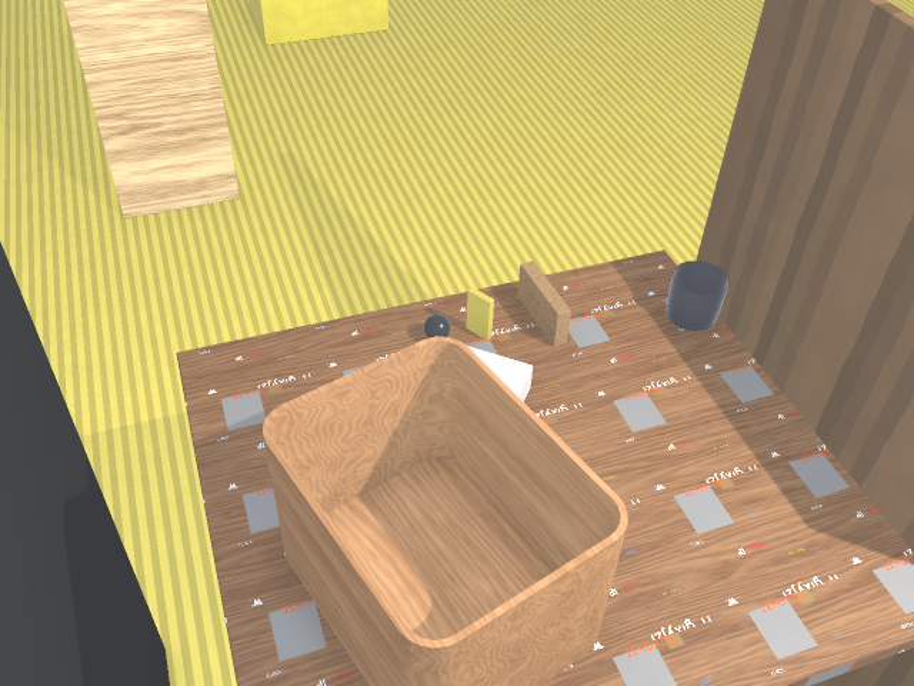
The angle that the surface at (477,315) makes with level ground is 90 deg.
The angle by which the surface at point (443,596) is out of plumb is 90 deg.
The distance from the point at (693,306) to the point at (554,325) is 0.205 meters.
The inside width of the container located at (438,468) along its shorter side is 0.231 meters.
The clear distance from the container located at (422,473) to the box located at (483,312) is 0.224 meters.
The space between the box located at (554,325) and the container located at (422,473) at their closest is 0.255 meters.
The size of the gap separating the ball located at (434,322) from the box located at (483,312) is 0.028 meters.
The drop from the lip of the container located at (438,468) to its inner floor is 0.204 meters.
